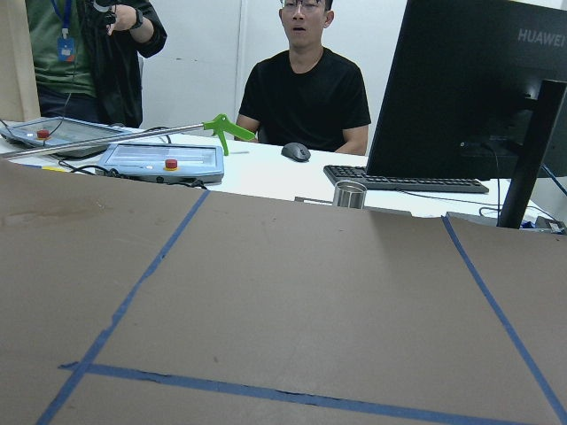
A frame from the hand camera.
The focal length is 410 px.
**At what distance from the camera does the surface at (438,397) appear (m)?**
0.34 m

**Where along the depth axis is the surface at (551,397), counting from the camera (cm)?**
36 cm

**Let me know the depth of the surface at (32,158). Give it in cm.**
100 cm

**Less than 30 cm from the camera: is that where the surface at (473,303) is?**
No

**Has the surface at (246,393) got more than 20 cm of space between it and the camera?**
Yes

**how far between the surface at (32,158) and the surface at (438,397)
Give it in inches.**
41 in

